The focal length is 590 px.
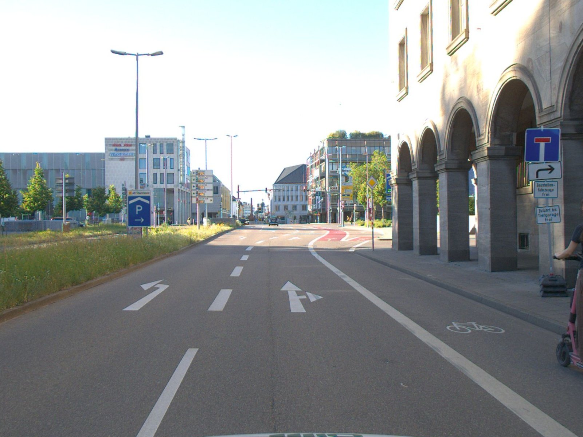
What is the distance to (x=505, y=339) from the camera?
767cm

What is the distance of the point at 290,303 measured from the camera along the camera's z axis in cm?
1079

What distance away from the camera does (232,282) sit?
14178 mm

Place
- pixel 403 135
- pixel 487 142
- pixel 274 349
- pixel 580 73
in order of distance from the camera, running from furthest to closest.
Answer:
pixel 403 135
pixel 487 142
pixel 580 73
pixel 274 349

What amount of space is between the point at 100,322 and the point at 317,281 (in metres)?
7.10

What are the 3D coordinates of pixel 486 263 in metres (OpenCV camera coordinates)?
(5.21, 1.14, 15.77)

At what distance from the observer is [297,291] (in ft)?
41.0

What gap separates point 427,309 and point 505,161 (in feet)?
21.9

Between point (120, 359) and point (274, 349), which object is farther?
point (274, 349)

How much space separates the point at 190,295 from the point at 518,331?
618cm

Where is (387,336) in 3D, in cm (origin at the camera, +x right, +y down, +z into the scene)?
(128, 150, 785)

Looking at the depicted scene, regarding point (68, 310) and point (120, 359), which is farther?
point (68, 310)

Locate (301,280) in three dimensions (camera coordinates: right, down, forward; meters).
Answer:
(0.24, 1.50, 14.76)

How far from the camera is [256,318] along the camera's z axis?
913 centimetres

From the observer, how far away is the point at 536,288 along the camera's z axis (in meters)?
11.7

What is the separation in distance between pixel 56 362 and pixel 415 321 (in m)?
5.21

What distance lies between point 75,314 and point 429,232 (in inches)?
625

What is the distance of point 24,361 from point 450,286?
31.1 feet

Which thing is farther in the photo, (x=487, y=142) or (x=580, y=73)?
(x=487, y=142)

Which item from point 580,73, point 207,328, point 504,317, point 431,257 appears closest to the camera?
point 207,328

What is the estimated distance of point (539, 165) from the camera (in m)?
11.1

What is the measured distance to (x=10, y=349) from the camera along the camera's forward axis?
6.75 m

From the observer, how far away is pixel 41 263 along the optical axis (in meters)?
12.3
